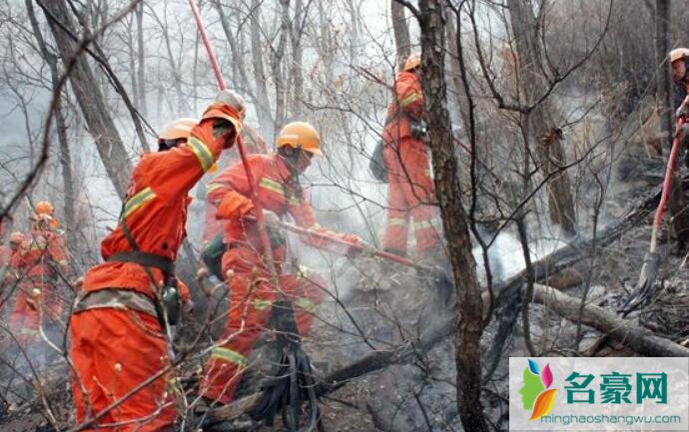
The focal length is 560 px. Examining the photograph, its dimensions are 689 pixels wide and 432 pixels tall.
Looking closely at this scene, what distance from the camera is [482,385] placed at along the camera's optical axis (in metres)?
3.27

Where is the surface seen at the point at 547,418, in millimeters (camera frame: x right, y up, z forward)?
(1064, -1061, 2928)

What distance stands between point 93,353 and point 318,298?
7.00 feet

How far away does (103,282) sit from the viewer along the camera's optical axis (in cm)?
316

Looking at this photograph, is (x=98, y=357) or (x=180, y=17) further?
(x=180, y=17)

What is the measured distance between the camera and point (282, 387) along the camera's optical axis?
3912 mm

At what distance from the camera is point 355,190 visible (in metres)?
7.82

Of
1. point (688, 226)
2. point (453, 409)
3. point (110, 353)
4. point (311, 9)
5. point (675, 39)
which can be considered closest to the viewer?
point (110, 353)

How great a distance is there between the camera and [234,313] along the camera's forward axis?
4.32 meters

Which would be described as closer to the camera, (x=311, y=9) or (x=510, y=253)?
(x=510, y=253)

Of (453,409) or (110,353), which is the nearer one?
(110,353)

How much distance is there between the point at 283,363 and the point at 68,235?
538cm

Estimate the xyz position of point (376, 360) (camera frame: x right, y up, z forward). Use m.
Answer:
(0.26, -1.16, 4.47)

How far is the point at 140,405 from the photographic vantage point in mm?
3002

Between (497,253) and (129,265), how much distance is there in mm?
3838

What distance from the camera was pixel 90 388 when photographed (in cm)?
298

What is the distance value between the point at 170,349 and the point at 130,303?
71.9 inches

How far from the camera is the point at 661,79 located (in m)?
4.81

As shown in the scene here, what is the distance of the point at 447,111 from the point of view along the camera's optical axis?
247 cm

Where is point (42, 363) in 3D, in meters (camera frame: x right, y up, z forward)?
(-3.60, -1.76, 6.67)

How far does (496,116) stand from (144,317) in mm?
3498

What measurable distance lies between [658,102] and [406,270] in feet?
9.25

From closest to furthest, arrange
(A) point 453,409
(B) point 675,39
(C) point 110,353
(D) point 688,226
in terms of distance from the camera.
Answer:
(C) point 110,353 → (A) point 453,409 → (D) point 688,226 → (B) point 675,39
